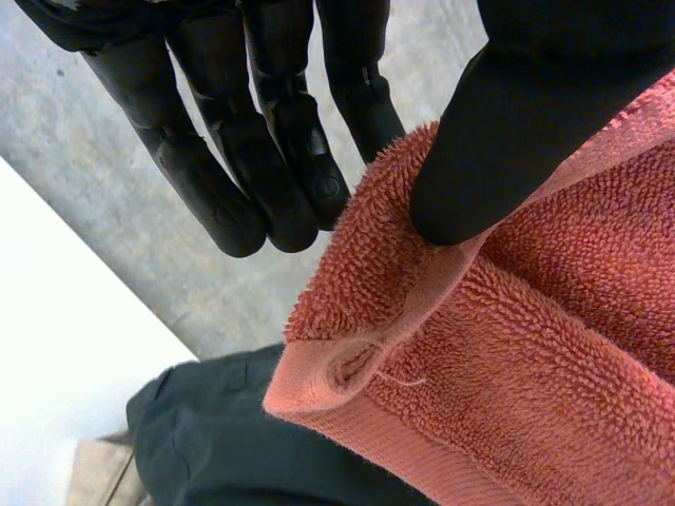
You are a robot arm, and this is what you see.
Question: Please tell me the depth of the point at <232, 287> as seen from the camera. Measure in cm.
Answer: 61.9cm

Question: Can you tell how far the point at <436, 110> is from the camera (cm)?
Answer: 56.4cm

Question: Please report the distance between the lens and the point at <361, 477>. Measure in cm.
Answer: 17.8cm

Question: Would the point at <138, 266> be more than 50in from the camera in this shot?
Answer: no

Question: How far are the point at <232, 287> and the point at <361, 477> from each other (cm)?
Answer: 47.5cm

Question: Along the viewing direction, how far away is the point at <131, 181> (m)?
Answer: 0.548m

